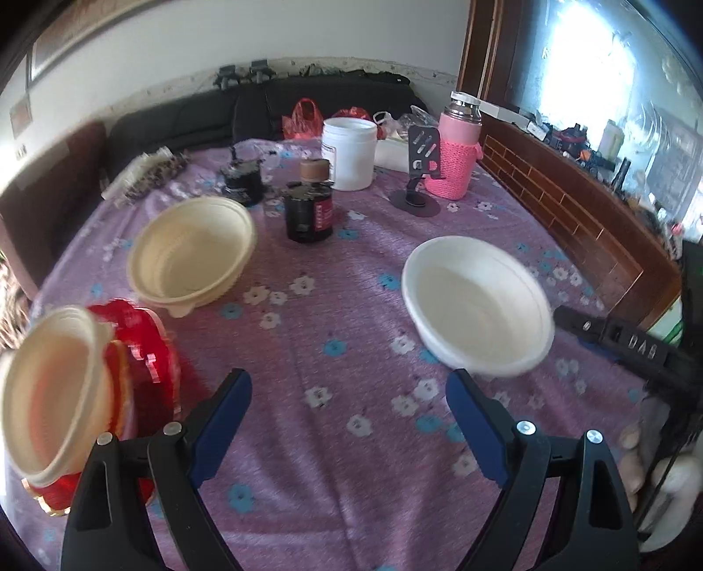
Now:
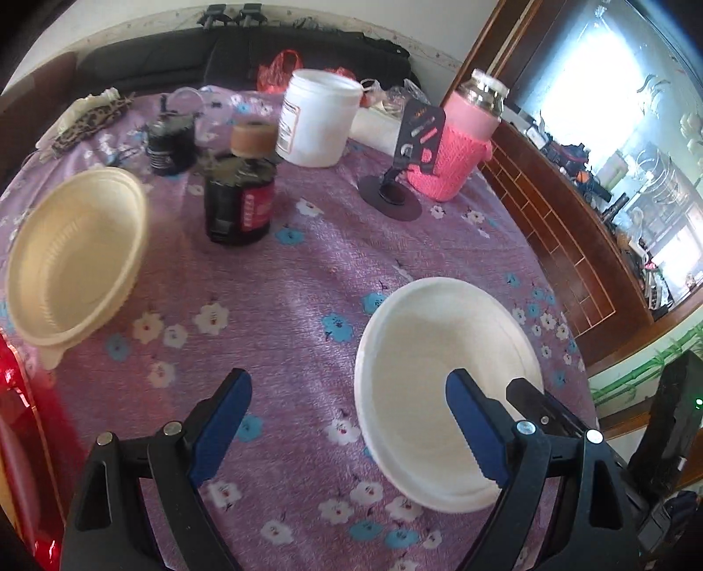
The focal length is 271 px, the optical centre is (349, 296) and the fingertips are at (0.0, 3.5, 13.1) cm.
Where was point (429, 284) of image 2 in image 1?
[444, 240]
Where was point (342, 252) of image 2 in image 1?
[385, 239]
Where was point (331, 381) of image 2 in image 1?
[390, 314]
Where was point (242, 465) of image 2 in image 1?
[332, 373]
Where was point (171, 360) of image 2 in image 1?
[276, 311]
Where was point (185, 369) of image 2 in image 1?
[287, 316]
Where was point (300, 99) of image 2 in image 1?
[334, 141]
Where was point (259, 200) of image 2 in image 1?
[324, 209]
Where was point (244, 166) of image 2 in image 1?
[310, 189]
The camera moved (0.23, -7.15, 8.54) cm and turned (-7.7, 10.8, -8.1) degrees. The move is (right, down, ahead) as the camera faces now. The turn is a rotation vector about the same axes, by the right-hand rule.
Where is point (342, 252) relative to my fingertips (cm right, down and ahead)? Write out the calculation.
In image 1: (385, 239)
Lens distortion: small
With the camera's turn undone = (385, 239) rotated by (7.7, -10.8, 8.1) degrees = (345, 203)
Shift in y = 203 − 252 = -49 px
Pixels from centre = 203 − 296 = -93 px
Depth = (focal length × move down − pixels from centre × move ahead) ÷ shift = (271 × (-7.15) − (-93) × 8.54) ÷ (-49) = (-1937.65 − (-794.22)) ÷ (-49) = -1143.43 ÷ (-49) = 23.3 cm
Right of the camera = (x − centre x) × depth ÷ focal length = (342 − 349) × 23.3 ÷ 271 = -0.6 cm
Down from the camera = (y − centre y) × depth ÷ focal length = (252 − 296) × 23.3 ÷ 271 = -3.8 cm
Offset = (right, down, depth) − fingertips = (-0.6, -3.8, 23.3) − (0.0, 3.5, 13.1) = (-0.6, -7.3, 10.2) cm
Is that point where the fingertips would close? no
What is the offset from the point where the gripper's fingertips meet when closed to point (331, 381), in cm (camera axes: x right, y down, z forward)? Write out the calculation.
In image 1: (390, 314)
Lens distortion: small
With the camera's turn undone = (390, 314) rotated by (7.7, -10.8, 8.1) degrees = (338, 279)
Shift in y = 279 − 381 = -102 px
Pixels from centre = 279 − 296 = -17 px
Depth = (focal length × move down − pixels from centre × move ahead) ÷ shift = (271 × (-7.15) − (-17) × 8.54) ÷ (-102) = (-1937.65 − (-145.18)) ÷ (-102) = -1792.47 ÷ (-102) = 17.6 cm
Right of the camera ≈ -1.2 cm
Down from the camera ≈ 5.7 cm
Offset = (right, down, depth) − fingertips = (-1.2, 5.7, 17.6) − (0.0, 3.5, 13.1) = (-1.2, 2.2, 4.5) cm
Is that point where the fingertips would close? no
